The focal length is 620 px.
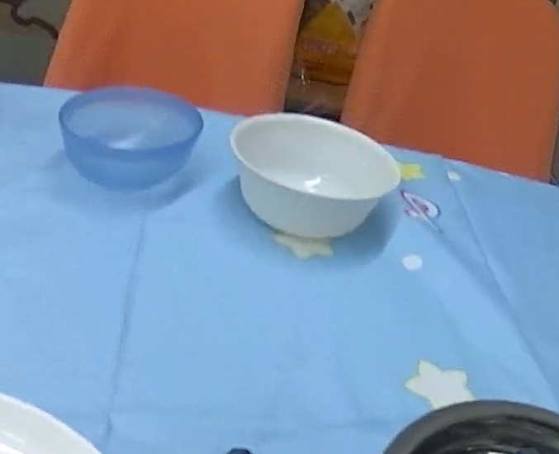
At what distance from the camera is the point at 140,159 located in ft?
1.256

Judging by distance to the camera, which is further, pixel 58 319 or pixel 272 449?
pixel 58 319

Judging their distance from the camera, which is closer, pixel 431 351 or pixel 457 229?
pixel 431 351

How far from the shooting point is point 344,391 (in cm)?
30.3

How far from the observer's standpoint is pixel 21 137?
45.1cm

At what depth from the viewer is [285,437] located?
27.1cm

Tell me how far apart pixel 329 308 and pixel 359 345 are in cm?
3.2

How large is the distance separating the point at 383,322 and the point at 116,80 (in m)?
0.719

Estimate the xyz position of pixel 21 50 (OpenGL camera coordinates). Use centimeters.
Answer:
(-68.9, 47.1, -147.4)

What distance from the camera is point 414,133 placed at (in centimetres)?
99.0

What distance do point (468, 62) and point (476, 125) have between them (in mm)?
108

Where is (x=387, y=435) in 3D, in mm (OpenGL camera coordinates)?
(51, -101, -284)

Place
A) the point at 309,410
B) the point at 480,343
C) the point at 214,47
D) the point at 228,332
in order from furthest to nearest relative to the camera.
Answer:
1. the point at 214,47
2. the point at 480,343
3. the point at 228,332
4. the point at 309,410

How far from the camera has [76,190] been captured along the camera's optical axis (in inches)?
15.95

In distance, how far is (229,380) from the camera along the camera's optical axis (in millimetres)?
294

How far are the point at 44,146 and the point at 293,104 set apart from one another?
790 mm

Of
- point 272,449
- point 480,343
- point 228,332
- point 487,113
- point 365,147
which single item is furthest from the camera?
point 487,113

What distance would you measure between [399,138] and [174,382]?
0.775m

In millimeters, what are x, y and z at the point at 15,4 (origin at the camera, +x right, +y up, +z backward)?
(-693, 575, -1401)

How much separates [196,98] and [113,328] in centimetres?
67.1

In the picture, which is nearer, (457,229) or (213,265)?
(213,265)

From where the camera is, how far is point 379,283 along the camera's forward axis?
1.269 feet

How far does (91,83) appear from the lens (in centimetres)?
92.2
